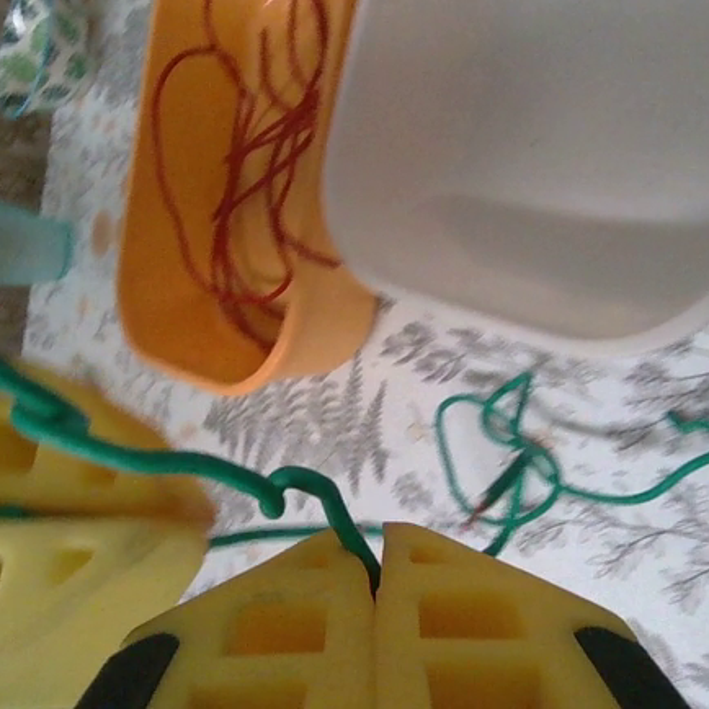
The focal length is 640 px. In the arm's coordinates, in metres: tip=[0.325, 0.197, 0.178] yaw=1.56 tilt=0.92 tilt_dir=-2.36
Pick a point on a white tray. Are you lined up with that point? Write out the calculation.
White tray: pixel (577, 103)
Where the gripper would land if lowered vertically: (705, 472)
Offset right in the picture ≈ -0.032 m
Offset up in the picture ≈ 0.142 m
Picture right, in the arm's axes = (cos(yaw), sin(yaw)) = (cos(1.56), sin(1.56)) = (0.011, 1.000)
Picture up, in the arm's axes = (-sin(yaw), cos(yaw)) = (-1.000, 0.011)
Move = offset right * picture right + offset up * picture up = -0.032 * (0.011, 1.000) + 0.142 * (-1.000, 0.011) = (-0.142, -0.030) m
New position = tip + move = (0.325, 0.197) + (-0.142, -0.030) = (0.183, 0.167) m
Distance to move = sqrt((-0.142)^2 + (-0.030)^2) = 0.145 m
Lined up (within 0.02 m)? 0.145 >= 0.02, so no
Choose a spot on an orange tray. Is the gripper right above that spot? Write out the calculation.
Orange tray: pixel (160, 285)
Where the gripper would land if lowered vertically: (705, 472)
Offset right in the picture ≈ -0.275 m
Offset up in the picture ≈ 0.100 m
Picture right, in the arm's axes = (cos(yaw), sin(yaw)) = (cos(1.56), sin(1.56)) = (0.011, 1.000)
Picture up, in the arm's axes = (-sin(yaw), cos(yaw)) = (-1.000, 0.011)
Move = offset right * picture right + offset up * picture up = -0.275 * (0.011, 1.000) + 0.100 * (-1.000, 0.011) = (-0.103, -0.274) m
New position = tip + move = (0.325, 0.197) + (-0.103, -0.274) = (0.222, -0.077) m
Distance to move = sqrt((-0.103)^2 + (-0.274)^2) = 0.293 m
Lined up (within 0.02 m)? 0.293 >= 0.02, so no
